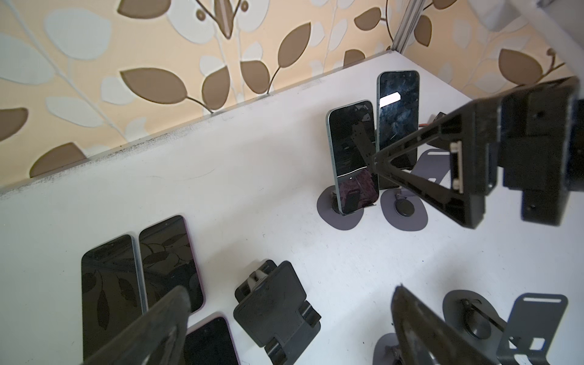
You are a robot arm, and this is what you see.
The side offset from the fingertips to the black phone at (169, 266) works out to 18 centimetres to the left.
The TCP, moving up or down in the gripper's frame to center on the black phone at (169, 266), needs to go 16 centimetres down.
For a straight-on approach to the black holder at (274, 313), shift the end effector 2 centimetres to the left and 12 centimetres down.
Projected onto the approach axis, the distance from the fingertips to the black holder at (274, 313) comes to 7 centimetres.
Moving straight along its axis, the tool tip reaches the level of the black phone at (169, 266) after 16 centimetres.
